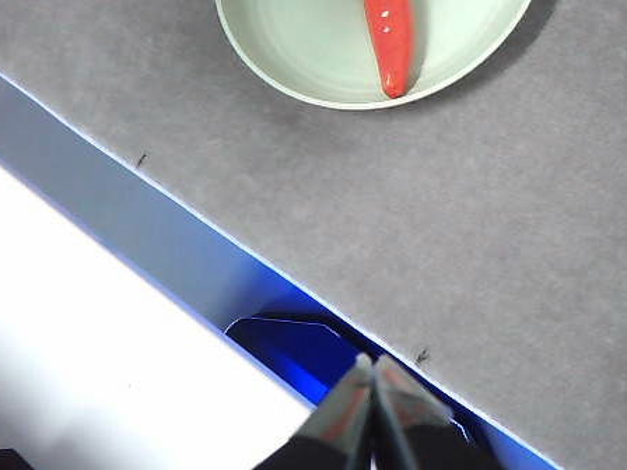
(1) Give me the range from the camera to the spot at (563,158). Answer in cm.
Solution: 34 centimetres
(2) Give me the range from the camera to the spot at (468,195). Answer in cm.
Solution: 35 centimetres
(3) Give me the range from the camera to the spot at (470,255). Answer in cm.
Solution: 34 centimetres
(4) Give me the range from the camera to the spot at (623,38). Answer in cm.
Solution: 34 centimetres
